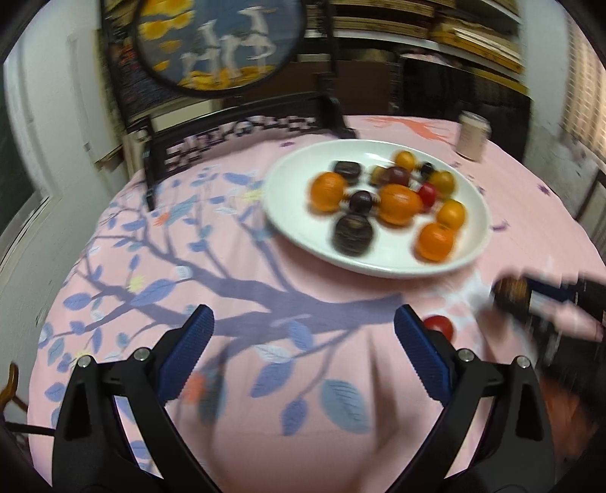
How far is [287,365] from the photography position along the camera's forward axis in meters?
0.145

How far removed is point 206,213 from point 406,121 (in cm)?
52.7

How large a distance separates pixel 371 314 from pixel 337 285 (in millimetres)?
38

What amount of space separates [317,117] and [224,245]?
339mm

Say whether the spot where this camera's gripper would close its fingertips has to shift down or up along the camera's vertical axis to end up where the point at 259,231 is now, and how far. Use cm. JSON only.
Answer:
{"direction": "up", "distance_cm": 4.4}

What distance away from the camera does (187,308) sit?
0.181 meters

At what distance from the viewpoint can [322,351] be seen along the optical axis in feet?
0.495

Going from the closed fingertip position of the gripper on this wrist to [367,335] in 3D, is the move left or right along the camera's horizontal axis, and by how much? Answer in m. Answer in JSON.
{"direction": "right", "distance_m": 0.048}

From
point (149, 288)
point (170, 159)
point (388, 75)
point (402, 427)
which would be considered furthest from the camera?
point (388, 75)

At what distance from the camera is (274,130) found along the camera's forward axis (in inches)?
17.53

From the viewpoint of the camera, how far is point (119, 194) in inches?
13.39

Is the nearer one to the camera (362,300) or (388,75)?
(362,300)

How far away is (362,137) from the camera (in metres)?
0.421

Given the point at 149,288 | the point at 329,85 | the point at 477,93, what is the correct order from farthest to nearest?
the point at 477,93 > the point at 329,85 > the point at 149,288

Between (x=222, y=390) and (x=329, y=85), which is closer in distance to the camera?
(x=222, y=390)

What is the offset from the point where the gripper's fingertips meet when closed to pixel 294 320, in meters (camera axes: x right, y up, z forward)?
(-0.007, -0.026, 0.039)

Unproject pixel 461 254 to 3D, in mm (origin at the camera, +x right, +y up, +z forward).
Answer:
(144, -12, 176)

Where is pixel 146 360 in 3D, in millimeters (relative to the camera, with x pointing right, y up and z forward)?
(-56, -43, 61)

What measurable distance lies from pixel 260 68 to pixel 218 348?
16.14 inches

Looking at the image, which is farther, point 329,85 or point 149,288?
point 329,85

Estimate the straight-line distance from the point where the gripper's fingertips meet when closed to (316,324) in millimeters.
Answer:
47

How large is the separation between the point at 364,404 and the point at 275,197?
0.201 metres

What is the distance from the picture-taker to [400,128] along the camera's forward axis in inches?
18.42

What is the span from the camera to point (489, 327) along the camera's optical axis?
0.460 ft

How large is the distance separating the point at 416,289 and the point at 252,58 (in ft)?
1.344

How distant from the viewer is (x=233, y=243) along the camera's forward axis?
0.232 meters

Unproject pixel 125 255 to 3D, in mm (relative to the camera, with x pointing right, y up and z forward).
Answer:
(-230, -19, 237)
